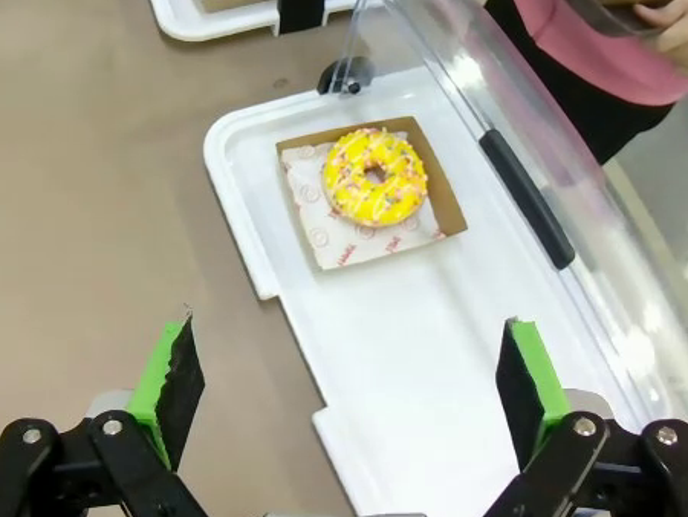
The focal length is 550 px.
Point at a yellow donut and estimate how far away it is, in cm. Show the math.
Location: (386, 202)
Edges: (323, 177), (425, 177)
Size in pixels = 425 - 323 = 102 px
Real size ≈ 9.3 cm
Depth = focal length * real size / size in pixels = 550 * 9.3 / 102 = 50.1 cm
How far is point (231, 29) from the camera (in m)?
0.57
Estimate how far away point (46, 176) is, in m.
0.48
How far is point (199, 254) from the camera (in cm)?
46.8
